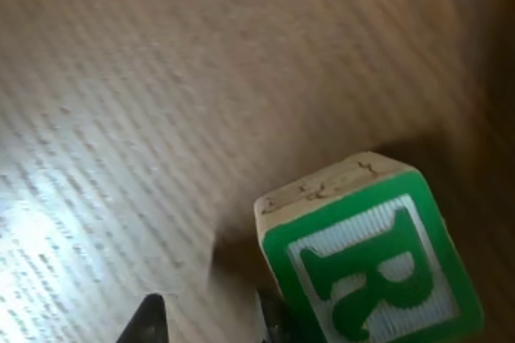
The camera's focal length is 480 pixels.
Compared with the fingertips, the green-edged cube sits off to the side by three centimetres to the right.
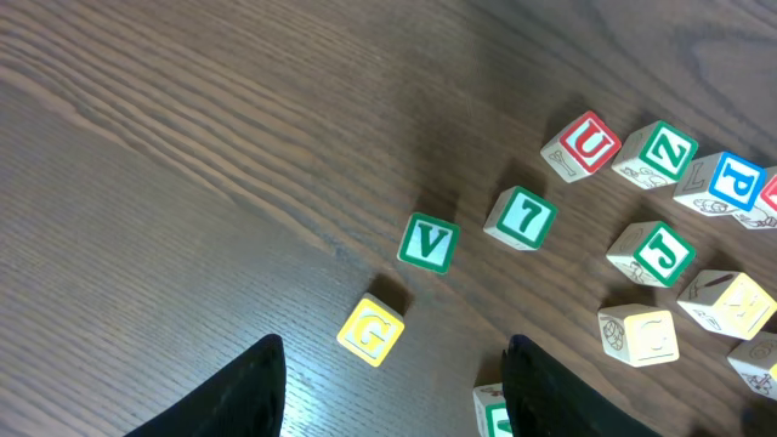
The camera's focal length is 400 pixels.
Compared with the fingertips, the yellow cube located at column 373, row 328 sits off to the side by one centimetre to the left.
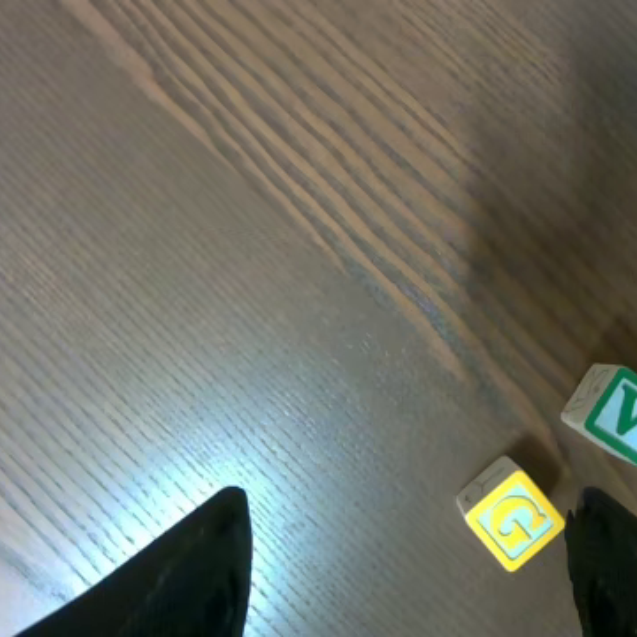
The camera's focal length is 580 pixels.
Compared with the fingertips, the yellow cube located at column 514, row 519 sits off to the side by four centimetres to the right.
